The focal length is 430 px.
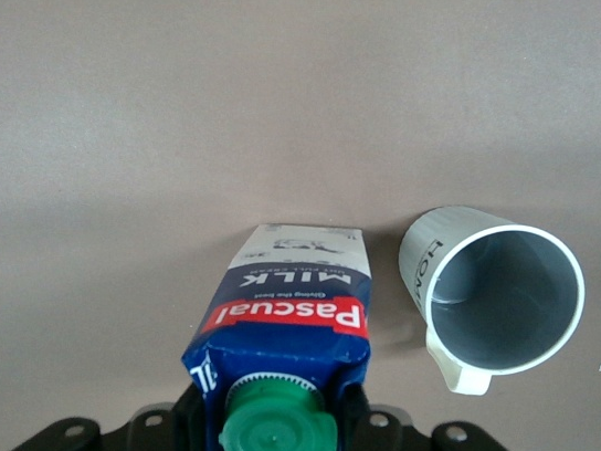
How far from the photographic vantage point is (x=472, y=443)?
102mm

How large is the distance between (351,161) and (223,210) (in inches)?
3.89

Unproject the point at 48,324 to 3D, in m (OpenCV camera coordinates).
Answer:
(-0.200, 0.078, 0.337)

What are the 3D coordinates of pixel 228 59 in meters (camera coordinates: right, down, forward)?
(-0.049, -0.113, 0.296)

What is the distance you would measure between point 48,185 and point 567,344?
1.344ft

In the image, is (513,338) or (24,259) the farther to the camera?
(24,259)

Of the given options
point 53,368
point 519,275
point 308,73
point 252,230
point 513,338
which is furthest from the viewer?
point 53,368

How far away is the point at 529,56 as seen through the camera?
287 mm

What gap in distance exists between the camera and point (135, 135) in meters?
0.31

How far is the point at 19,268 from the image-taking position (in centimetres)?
32.9

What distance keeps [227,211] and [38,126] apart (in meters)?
0.15

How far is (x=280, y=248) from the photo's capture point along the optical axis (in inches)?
8.88

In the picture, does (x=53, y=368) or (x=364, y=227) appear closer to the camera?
(x=364, y=227)

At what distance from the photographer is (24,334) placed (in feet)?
1.11

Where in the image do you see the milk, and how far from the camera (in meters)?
(292, 324), 0.142 meters

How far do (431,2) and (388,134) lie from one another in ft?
0.29

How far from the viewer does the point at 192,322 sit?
33.1cm

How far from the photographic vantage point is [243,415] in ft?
0.41
